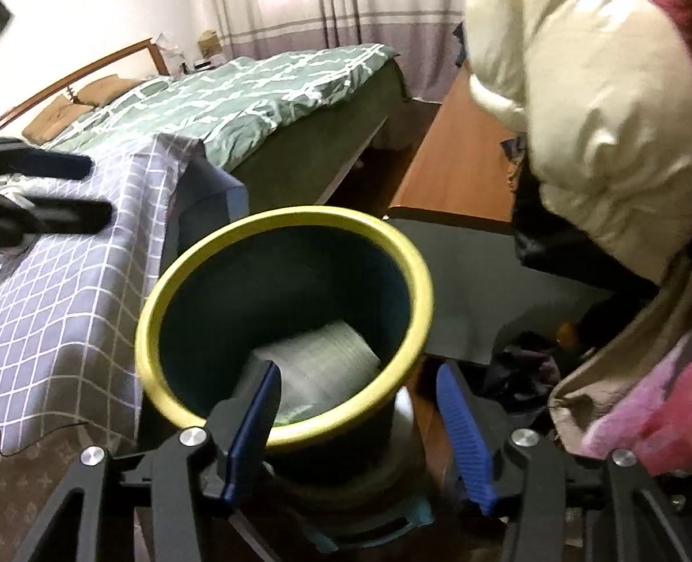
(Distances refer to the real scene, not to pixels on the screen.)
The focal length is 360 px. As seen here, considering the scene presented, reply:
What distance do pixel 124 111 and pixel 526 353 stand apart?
7.687 ft

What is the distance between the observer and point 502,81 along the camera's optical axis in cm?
19.1

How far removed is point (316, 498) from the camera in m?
0.39

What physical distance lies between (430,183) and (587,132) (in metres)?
0.48

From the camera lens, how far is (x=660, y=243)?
10.9cm

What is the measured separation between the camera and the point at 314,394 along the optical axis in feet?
0.94

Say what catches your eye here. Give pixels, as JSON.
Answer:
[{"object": "ribbed wrapper", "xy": [328, 359]}]

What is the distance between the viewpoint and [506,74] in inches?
7.18

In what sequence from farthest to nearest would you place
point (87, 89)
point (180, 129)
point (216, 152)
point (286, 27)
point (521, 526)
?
point (286, 27) > point (87, 89) > point (180, 129) > point (216, 152) > point (521, 526)

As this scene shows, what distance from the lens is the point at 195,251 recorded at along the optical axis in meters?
0.31

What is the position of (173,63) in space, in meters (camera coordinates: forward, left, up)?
(2.554, 1.629, 2.020)

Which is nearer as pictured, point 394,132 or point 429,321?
point 429,321

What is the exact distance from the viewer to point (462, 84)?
1.04m

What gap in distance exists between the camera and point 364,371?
1.013ft

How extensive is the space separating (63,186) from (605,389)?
64.7 cm

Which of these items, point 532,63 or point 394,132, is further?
point 394,132

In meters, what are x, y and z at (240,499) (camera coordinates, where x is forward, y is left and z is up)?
(0.064, 0.023, -0.048)

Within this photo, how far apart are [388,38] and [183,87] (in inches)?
61.74
